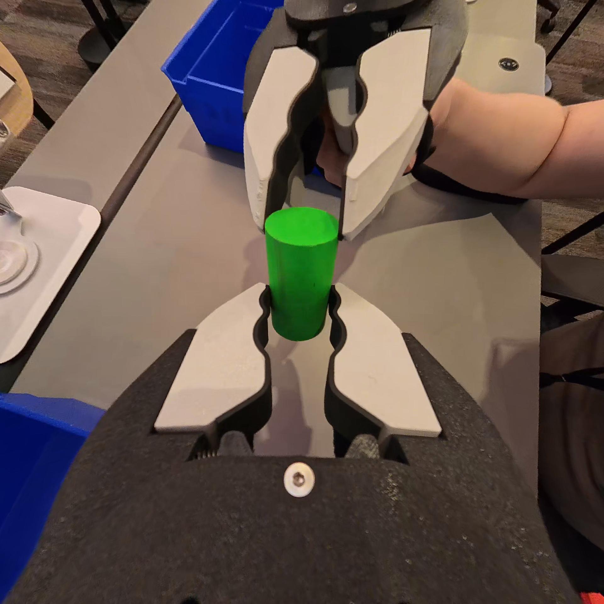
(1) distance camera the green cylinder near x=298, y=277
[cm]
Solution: 10.7 centimetres.
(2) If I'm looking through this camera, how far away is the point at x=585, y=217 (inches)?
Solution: 46.6 inches.
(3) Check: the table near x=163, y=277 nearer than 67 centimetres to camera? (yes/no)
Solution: Yes.
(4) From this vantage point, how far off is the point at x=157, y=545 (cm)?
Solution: 4.1 centimetres.
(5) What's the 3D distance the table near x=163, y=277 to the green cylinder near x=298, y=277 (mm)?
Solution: 286 millimetres.
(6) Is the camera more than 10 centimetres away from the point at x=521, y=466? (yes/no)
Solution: Yes.
